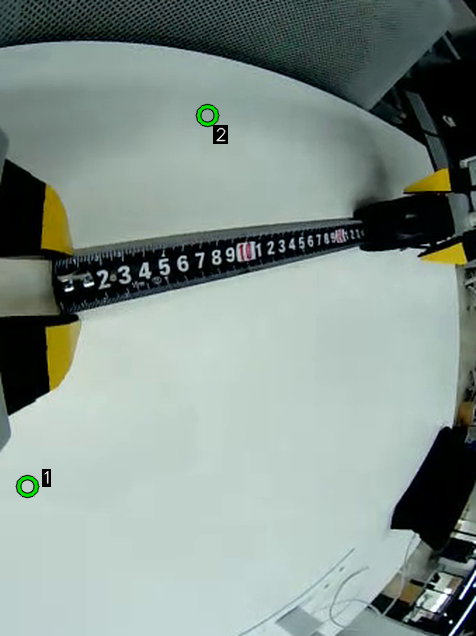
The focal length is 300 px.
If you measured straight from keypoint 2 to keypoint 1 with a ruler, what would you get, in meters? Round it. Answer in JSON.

{"answer_m": 0.24}

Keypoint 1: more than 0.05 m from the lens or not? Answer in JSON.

{"answer": true}

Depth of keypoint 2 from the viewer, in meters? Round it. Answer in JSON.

{"answer_m": 0.16}

